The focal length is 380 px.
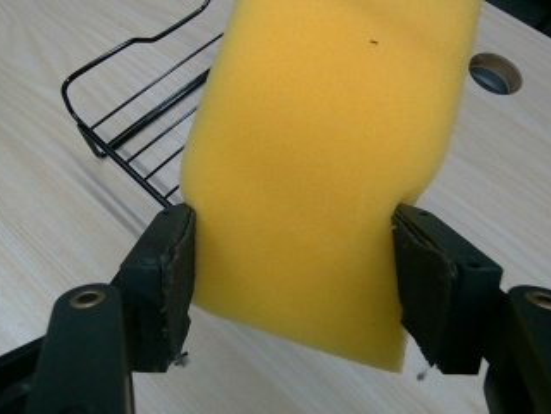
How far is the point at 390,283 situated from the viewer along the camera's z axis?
9.7 centimetres

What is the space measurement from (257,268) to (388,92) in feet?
0.187

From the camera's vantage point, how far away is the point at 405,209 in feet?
0.318

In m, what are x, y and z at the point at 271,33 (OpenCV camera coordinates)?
(-0.001, -0.046, 0.100)

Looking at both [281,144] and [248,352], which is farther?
[248,352]

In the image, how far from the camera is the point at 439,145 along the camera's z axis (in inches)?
4.10

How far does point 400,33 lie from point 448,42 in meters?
0.016

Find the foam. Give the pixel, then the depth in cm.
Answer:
[315,163], 9.6 cm

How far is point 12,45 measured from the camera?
29.3cm

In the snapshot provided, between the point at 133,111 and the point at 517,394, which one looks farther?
the point at 133,111

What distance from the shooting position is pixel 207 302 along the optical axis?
0.338ft

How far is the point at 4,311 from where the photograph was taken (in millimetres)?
214

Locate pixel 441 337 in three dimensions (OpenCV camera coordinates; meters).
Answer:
(0.032, 0.025, 0.074)

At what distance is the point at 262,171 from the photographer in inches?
3.81

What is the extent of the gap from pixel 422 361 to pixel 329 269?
0.571 ft

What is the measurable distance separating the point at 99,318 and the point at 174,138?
23.1cm

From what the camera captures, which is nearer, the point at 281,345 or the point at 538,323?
the point at 538,323

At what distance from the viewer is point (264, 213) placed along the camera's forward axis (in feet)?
0.318
